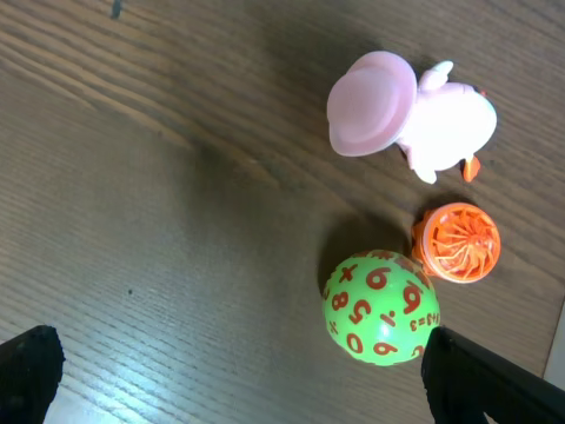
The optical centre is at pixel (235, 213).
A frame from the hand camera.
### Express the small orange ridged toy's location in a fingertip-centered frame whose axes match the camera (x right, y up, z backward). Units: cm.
(14.4, 1.6, -14.9)

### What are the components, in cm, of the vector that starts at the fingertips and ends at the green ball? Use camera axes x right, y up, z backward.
(7.7, -1.7, -10.3)

